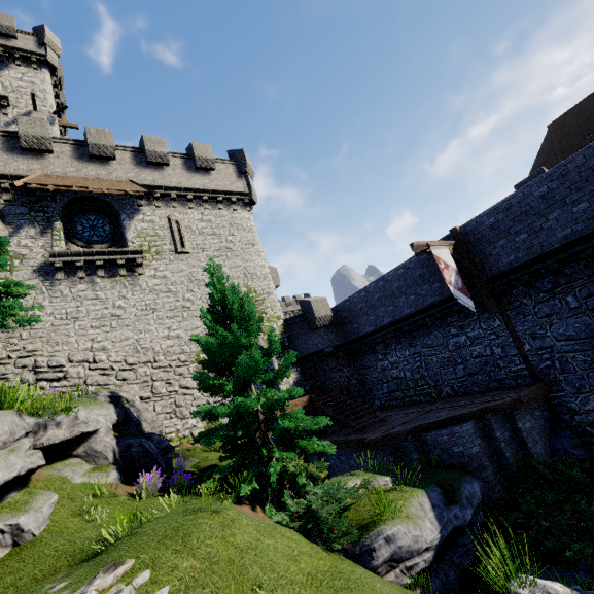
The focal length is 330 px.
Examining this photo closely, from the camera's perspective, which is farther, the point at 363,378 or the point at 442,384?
the point at 363,378

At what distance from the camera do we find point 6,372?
12771mm

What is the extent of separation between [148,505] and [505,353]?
46.3ft

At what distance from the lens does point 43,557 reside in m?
5.19

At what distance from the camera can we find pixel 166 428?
14545mm

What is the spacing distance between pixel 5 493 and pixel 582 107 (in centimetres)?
5035

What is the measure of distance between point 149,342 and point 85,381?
132 inches

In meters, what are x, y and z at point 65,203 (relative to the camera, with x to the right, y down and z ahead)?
(-12.16, -4.87, 17.09)

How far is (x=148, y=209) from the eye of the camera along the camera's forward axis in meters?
19.4

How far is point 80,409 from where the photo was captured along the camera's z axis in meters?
8.98

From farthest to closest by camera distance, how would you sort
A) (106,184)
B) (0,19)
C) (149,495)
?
(0,19)
(106,184)
(149,495)

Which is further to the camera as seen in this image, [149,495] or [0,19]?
[0,19]

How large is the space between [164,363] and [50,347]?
15.9ft

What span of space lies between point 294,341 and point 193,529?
1584cm

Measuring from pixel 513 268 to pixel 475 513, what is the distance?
891 centimetres

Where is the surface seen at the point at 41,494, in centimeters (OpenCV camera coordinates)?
(-528, 409, 647)

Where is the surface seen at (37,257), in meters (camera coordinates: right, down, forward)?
(-12.44, -1.85, 15.46)

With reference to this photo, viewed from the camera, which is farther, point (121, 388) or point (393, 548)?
point (121, 388)

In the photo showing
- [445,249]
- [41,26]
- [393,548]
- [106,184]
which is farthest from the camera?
[41,26]

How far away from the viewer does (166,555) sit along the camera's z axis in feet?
14.9

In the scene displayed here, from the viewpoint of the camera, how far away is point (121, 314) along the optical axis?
16313mm

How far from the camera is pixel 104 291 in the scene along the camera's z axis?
16332mm

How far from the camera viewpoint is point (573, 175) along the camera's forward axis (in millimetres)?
11416
